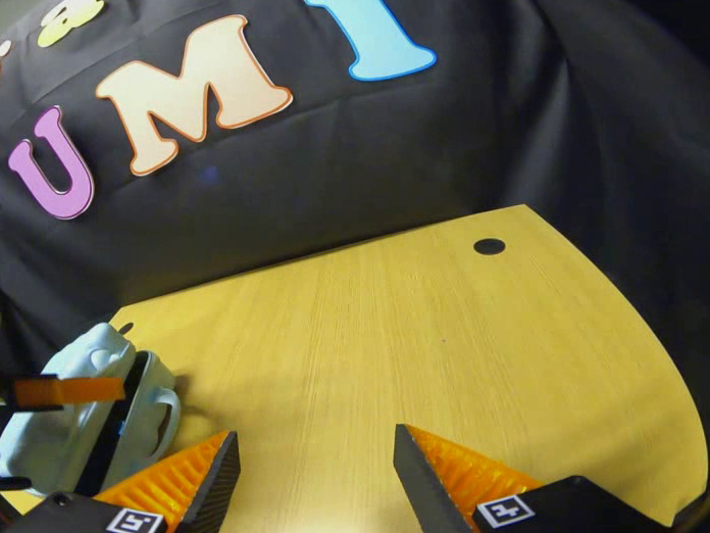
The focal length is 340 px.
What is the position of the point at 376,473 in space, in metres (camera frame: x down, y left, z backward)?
(0.231, -0.030, -0.264)

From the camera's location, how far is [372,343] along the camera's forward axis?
1.439 feet

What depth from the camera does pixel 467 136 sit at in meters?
0.596

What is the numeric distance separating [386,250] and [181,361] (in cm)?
46.2

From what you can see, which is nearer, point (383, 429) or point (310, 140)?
point (383, 429)

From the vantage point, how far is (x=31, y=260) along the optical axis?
590 millimetres

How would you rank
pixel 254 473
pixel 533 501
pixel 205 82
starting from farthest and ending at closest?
1. pixel 205 82
2. pixel 254 473
3. pixel 533 501

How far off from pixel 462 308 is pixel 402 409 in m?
0.197

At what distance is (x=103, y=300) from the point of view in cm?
70.8

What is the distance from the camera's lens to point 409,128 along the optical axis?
58.5 centimetres

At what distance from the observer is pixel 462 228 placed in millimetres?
657

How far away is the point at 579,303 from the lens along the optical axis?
0.389m

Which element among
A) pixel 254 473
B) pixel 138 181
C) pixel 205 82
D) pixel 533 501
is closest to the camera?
pixel 533 501

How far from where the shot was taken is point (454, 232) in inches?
25.55

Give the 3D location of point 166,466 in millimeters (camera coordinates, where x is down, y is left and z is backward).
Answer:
(89, 72, -89)

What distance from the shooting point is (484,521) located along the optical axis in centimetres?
6.1

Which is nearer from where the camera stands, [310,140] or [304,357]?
[304,357]

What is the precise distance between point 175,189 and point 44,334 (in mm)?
820

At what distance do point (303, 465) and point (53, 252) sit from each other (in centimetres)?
87.5

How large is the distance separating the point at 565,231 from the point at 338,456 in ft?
2.630

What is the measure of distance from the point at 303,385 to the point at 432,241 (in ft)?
1.331

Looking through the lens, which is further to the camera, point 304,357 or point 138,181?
point 138,181

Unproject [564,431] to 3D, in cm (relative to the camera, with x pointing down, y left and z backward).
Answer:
(18.0, -22.7, -24.4)
